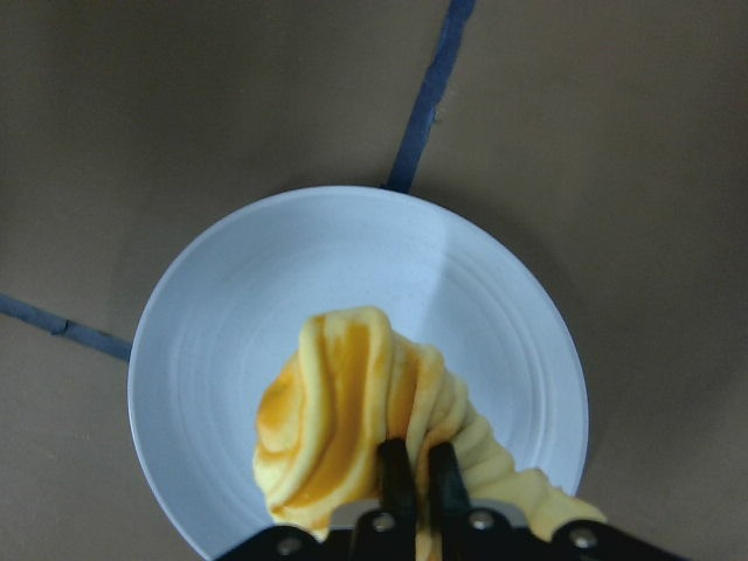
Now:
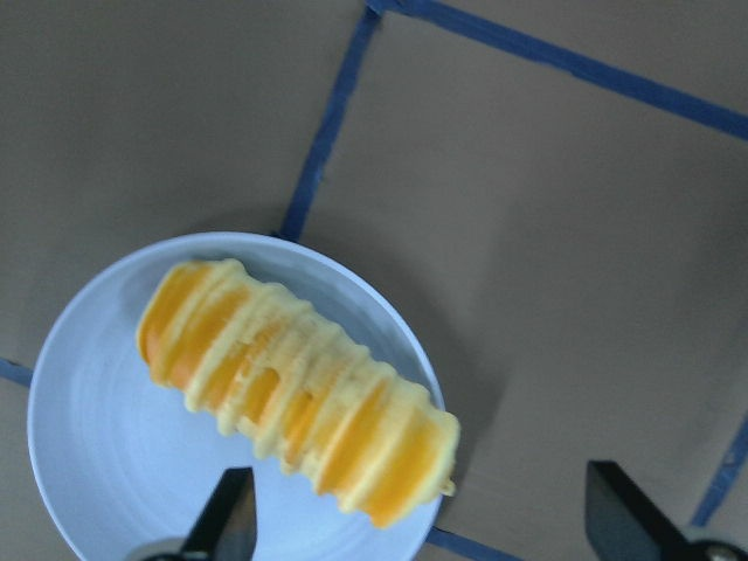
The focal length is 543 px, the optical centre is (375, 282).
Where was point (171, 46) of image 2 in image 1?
out of view
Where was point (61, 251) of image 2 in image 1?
[149, 214]
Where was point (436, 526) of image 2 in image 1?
hidden
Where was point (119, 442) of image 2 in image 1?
[219, 415]
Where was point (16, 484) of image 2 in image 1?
[113, 459]
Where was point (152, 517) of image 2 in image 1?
[255, 492]
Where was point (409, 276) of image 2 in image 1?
[535, 229]
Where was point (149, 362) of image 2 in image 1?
moved
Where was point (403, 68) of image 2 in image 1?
out of view
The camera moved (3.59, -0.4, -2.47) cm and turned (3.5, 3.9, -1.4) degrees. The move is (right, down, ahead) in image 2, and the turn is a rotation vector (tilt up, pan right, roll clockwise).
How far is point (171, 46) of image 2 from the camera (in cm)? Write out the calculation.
Same point in image 1: out of view, so can't triangulate
Depth ≈ 25.2 cm
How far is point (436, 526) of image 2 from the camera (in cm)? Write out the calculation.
Same point in image 1: hidden, so can't triangulate
Depth ≈ 27.4 cm
